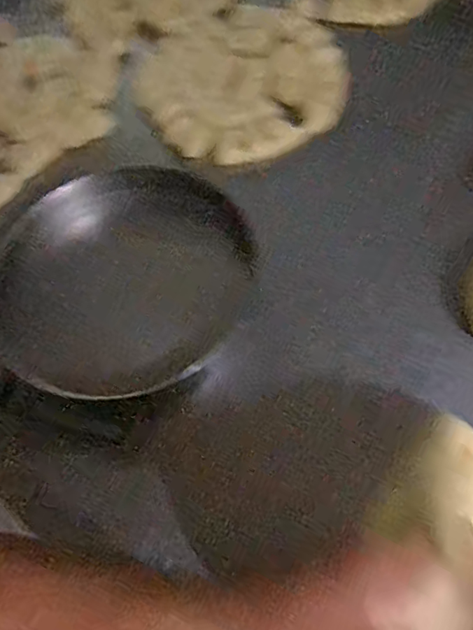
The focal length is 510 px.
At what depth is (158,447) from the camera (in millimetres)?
549

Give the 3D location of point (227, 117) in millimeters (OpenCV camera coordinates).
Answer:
(-13, -291, 755)

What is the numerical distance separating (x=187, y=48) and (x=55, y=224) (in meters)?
0.380

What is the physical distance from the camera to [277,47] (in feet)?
2.651

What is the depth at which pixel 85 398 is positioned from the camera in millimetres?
550

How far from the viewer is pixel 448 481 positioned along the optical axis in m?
0.489

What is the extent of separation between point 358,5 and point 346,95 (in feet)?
0.734

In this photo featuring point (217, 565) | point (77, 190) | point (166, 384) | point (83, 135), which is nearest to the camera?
point (217, 565)

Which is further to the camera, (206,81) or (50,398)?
(206,81)

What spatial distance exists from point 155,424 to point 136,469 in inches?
2.01

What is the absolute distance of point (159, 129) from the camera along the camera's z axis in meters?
0.749

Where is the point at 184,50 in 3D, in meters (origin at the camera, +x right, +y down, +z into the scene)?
(-0.084, -0.423, 0.822)

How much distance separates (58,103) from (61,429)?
0.508 meters

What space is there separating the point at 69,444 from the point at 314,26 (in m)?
0.723

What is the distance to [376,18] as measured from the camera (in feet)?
2.753

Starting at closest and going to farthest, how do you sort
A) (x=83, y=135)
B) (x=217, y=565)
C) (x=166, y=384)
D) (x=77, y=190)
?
1. (x=217, y=565)
2. (x=166, y=384)
3. (x=77, y=190)
4. (x=83, y=135)

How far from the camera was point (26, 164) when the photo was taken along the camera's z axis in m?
0.741

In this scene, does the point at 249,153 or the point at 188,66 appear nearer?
the point at 249,153

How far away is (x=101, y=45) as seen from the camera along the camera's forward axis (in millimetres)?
827

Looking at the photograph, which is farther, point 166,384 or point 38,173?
point 38,173

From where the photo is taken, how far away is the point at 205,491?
1.766 feet

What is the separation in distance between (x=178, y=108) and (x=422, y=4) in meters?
0.434

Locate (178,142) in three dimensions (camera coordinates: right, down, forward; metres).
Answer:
(-0.084, -0.247, 0.737)
